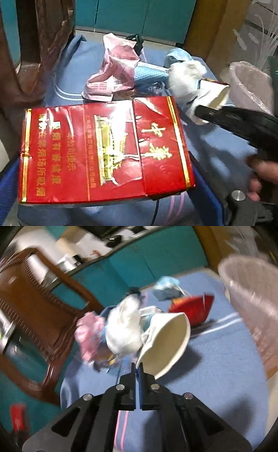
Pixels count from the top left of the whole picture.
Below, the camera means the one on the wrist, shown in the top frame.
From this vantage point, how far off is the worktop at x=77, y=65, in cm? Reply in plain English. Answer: The worktop at x=77, y=65 lies at roughly 42 cm from the camera.
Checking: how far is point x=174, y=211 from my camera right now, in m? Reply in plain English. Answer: The estimated depth of point x=174, y=211 from the camera is 0.25 m.
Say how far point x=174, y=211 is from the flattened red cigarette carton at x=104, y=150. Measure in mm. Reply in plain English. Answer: The flattened red cigarette carton at x=104, y=150 lies at a distance from point x=174, y=211 of about 203 mm.
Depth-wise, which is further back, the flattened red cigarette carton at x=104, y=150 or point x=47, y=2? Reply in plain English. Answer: Comparing how far the flattened red cigarette carton at x=104, y=150 and point x=47, y=2 are from the camera, the farther is point x=47, y=2.
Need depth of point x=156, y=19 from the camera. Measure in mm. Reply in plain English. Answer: Along the camera's viewing axis, point x=156, y=19 is 1650 mm out.
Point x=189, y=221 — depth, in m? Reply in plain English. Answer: The z-distance from the camera to point x=189, y=221 is 0.28 m.
